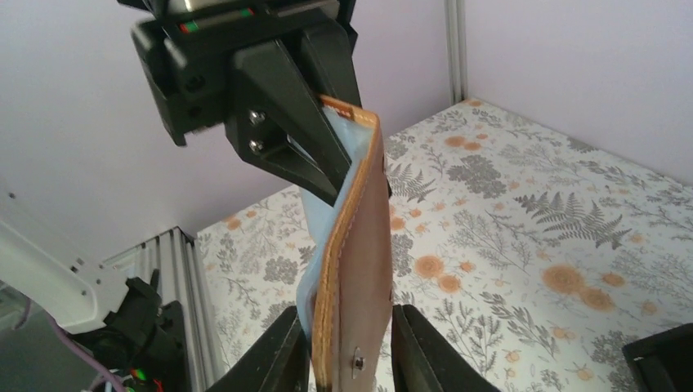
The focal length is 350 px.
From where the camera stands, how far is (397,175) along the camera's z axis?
69.7 centimetres

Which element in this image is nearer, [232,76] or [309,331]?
[309,331]

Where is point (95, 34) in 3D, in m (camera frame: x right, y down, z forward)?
(-0.379, -0.247, 0.520)

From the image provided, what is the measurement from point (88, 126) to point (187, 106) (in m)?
0.560

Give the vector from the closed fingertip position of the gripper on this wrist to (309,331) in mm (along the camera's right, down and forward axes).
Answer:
(-10, -6, -20)

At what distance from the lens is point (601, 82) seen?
0.559m

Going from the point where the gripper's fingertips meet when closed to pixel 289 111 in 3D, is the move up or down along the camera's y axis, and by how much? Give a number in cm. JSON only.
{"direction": "up", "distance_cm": 6.7}

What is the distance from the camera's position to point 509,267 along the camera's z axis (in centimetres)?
48.3

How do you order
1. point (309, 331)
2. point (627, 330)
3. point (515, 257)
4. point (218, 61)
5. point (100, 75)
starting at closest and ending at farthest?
point (309, 331), point (218, 61), point (627, 330), point (515, 257), point (100, 75)

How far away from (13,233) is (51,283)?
0.060 metres

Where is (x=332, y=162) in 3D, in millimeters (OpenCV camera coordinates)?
(-6, -14, 137)

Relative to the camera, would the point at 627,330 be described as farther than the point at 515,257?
No

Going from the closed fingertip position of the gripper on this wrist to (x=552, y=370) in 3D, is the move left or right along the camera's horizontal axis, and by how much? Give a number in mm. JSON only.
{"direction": "right", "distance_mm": 220}

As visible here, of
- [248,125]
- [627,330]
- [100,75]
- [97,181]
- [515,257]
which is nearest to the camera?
[248,125]

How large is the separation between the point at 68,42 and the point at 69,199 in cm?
27.2

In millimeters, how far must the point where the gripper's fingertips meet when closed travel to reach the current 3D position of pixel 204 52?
106

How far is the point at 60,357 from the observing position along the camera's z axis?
552 mm

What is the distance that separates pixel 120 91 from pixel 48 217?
0.890ft

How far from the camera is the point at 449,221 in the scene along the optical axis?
0.570 meters

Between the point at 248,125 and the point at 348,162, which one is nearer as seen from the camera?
the point at 348,162

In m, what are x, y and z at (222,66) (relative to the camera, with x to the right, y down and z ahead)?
(-0.048, -0.051, 0.135)

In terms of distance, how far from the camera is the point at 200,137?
665 millimetres

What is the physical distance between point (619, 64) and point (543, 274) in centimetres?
34.2

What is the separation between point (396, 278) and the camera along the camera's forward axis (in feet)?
1.687

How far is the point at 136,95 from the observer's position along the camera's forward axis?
0.583m

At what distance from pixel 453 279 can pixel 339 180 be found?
400 millimetres

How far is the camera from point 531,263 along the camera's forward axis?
47.9 centimetres
